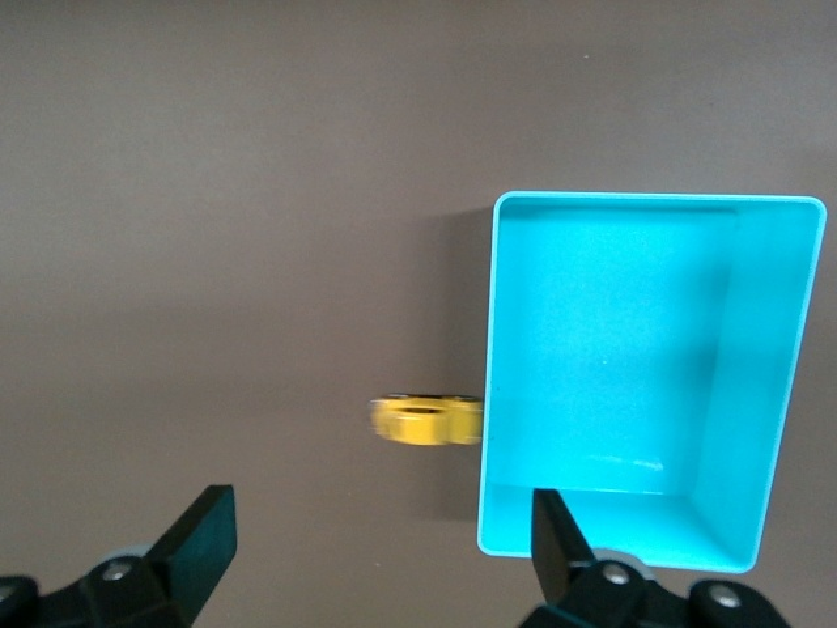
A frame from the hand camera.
tool tip to the turquoise bin located at 646,313, distance please
Use inches.
15.9
How far forward along the gripper's pointing direction does the yellow beetle car located at 413,419 sit relative to the gripper's fingertips? Use inches.
13.1
If the jaws kept going straight ahead, would they pass within 2 inches of the yellow beetle car located at 413,419?
No.
